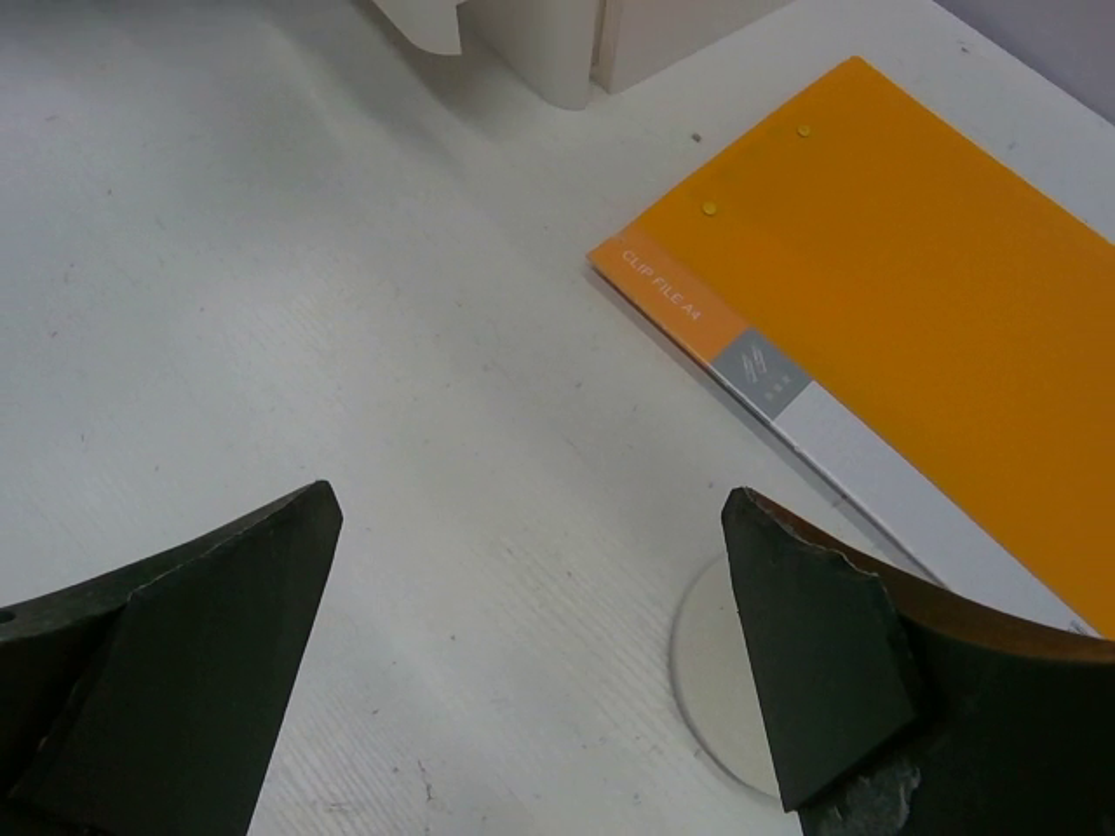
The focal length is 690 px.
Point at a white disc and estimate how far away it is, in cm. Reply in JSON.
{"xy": [709, 666], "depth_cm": 29.6}
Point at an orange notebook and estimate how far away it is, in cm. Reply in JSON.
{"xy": [889, 295], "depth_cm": 36.4}
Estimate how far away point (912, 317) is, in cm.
36.1
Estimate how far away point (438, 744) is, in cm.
28.3
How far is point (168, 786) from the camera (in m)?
0.087
